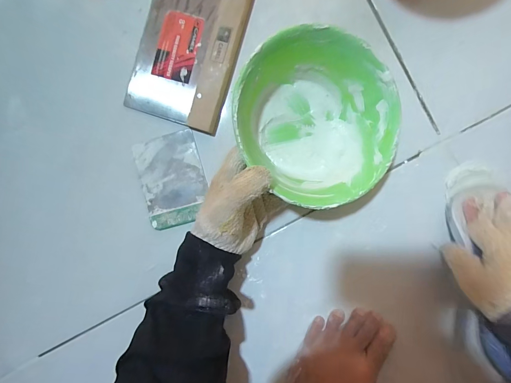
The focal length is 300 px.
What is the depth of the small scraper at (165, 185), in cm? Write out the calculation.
Edge pixels: (160, 136), (184, 224)
Physical size ≈ 11.2 cm
Apparent size = √((184 − 160)² + (224 − 136)²) = 91 px
Distance = focal length × physical size ÷ apparent size = 300 × 11.2 ÷ 91 = 36.9 cm
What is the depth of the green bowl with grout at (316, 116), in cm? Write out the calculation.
Edge pixels: (315, 24), (315, 209)
Physical size ≈ 19.5 cm
Apparent size = 209 − 24 = 185 px
Distance = focal length × physical size ÷ apparent size = 300 × 19.5 ÷ 185 = 31.6 cm
